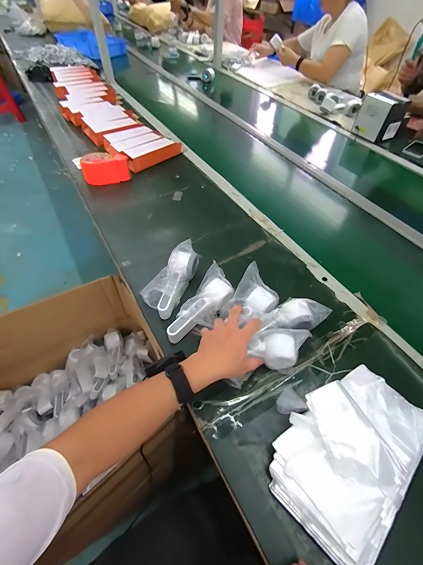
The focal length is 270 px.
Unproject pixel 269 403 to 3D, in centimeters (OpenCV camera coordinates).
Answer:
(10.2, 21.0, 47.6)

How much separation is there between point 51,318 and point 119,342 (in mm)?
239

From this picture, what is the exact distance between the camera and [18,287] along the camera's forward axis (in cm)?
160.3

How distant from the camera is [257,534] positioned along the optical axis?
0.376 metres

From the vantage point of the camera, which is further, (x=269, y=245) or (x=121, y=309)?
(x=121, y=309)

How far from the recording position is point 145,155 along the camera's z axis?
3.041 feet

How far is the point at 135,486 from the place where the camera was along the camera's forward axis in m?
0.635

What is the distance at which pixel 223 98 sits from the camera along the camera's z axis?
2342 mm

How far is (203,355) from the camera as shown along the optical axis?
1.429 ft

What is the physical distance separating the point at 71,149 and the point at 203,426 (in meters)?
1.063

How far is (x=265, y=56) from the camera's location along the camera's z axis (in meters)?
1.730

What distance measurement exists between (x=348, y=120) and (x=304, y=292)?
1.125 meters

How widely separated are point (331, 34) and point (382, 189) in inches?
34.83

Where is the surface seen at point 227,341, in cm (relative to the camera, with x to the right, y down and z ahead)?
(2.6, 9.6, 44.3)

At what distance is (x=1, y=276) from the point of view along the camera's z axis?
162.9cm

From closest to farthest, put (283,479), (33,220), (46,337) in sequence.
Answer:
(283,479) < (46,337) < (33,220)

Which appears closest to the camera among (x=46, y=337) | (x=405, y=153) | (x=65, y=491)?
(x=65, y=491)

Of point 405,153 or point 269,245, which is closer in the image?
point 269,245

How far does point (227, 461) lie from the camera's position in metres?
0.427

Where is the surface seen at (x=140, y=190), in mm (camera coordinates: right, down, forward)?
(-225, -291, 867)

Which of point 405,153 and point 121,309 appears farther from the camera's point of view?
point 405,153

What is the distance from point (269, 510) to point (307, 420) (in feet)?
0.449
